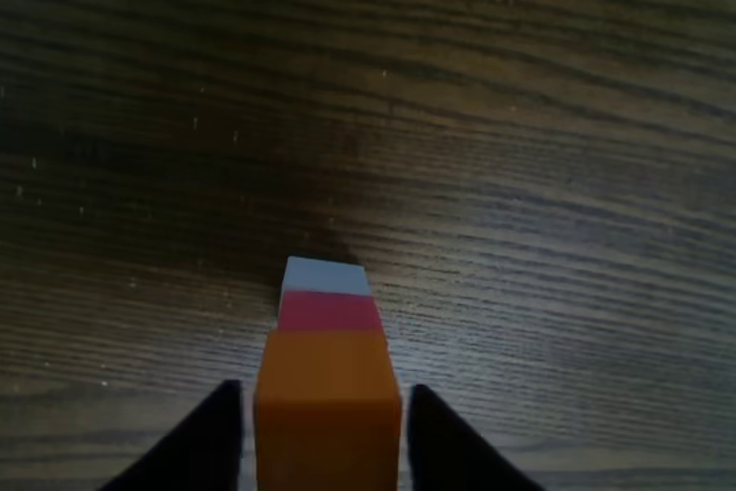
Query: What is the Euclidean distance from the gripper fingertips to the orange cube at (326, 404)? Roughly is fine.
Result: ~1 in
